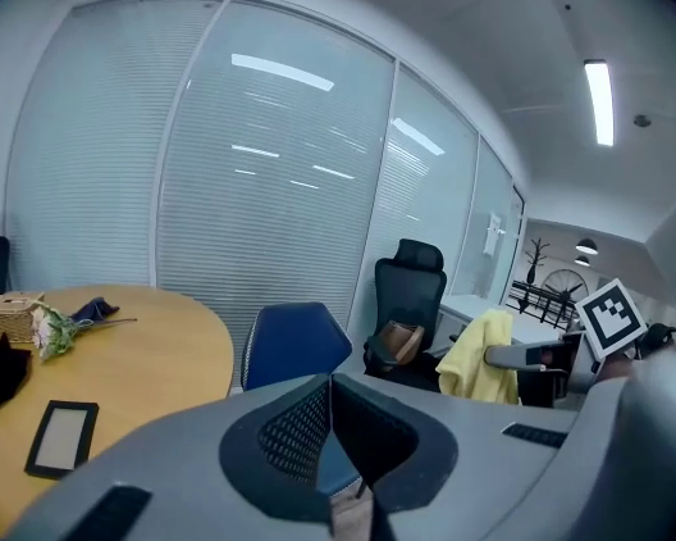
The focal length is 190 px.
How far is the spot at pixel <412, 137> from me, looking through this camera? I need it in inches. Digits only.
42.9
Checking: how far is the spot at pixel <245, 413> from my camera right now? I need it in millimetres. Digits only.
59
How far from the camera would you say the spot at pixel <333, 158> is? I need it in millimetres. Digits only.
904
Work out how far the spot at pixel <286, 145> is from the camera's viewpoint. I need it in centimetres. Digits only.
78.7
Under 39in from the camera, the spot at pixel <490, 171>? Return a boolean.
False
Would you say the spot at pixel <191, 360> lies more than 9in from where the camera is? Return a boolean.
True
